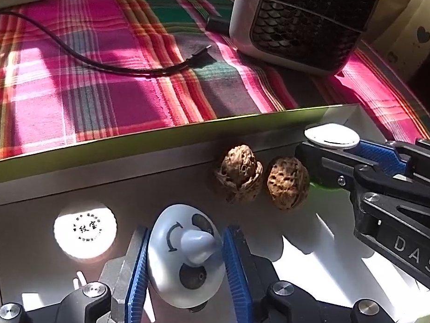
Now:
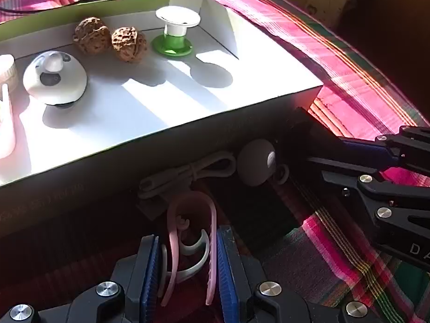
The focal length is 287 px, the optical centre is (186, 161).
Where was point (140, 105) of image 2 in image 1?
hidden
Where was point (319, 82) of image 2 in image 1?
out of view
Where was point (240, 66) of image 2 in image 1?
hidden
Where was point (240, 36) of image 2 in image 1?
hidden
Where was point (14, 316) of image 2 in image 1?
on the gripper
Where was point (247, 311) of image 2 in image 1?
on the gripper
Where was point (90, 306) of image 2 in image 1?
on the gripper
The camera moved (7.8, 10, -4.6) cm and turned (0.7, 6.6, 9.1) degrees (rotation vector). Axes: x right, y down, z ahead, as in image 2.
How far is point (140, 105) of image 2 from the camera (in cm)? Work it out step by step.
Same point in image 1: hidden, so can't triangulate
Depth by eye ≈ 17.7 cm
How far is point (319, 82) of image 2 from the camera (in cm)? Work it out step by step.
Same point in image 1: out of view, so can't triangulate
Depth by eye ≈ 17.1 cm
